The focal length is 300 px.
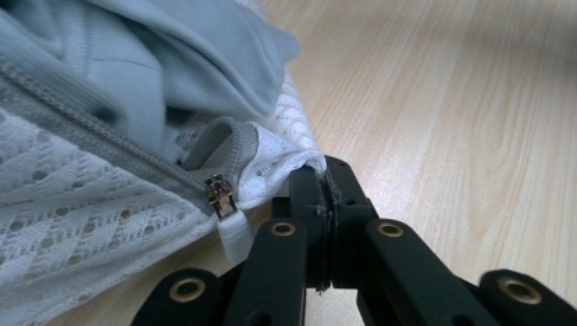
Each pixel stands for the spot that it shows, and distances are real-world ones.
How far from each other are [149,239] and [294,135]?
0.053 m

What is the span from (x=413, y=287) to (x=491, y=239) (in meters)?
0.116

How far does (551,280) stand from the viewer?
140 millimetres

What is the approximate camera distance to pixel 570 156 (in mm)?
174

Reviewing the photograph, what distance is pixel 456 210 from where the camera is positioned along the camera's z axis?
14.1 centimetres

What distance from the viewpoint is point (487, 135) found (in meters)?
0.164

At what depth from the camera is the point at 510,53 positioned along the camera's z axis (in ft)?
0.642

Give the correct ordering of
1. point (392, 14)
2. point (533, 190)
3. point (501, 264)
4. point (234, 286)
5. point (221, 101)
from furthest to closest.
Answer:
1. point (392, 14)
2. point (533, 190)
3. point (501, 264)
4. point (221, 101)
5. point (234, 286)

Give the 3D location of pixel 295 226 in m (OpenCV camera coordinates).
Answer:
(0.002, 0.015, 0.070)

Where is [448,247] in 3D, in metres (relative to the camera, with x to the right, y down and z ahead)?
(0.071, 0.038, 0.133)

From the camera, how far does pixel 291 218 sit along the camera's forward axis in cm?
7.8

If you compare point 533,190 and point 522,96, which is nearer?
point 533,190

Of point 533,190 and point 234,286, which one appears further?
point 533,190

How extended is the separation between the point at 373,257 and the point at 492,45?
19.9cm

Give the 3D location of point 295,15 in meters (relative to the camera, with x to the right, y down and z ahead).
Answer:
(0.004, -0.079, 0.161)

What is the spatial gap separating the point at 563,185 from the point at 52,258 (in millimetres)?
227

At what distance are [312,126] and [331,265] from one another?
7.4 cm

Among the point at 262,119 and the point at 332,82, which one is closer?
the point at 262,119

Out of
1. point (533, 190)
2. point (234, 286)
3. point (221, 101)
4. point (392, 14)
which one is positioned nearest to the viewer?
point (234, 286)

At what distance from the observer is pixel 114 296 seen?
0.314 feet

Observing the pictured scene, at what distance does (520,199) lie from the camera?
0.153 m

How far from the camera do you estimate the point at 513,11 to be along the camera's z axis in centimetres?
21.4

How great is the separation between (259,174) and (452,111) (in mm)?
129
